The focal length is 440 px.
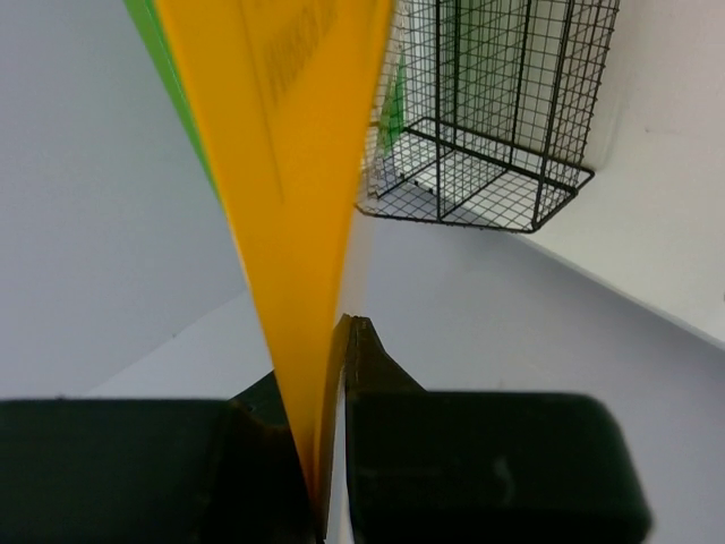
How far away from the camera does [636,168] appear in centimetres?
40.2

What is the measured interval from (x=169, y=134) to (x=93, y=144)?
0.219ft

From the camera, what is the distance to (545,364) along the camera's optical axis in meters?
0.480

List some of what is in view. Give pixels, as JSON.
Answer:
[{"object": "thin yellow folder", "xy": [283, 170]}]

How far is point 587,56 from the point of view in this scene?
0.378m

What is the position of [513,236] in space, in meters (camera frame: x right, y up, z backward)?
(0.194, 0.054, -0.578)

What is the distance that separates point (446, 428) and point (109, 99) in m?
0.437

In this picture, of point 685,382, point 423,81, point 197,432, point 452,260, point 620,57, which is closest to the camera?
point 197,432

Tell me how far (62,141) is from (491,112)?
413 mm

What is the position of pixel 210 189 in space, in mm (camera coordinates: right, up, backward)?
(-170, 96, -482)

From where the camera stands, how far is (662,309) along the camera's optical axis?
0.465 m

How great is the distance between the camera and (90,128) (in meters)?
0.372

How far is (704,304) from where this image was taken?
0.426m

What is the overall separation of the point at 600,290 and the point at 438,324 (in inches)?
7.63

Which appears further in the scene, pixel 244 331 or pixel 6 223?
pixel 244 331

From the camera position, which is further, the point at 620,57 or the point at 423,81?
the point at 423,81

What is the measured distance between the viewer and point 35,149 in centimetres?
35.4

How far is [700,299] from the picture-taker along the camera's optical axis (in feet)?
1.395
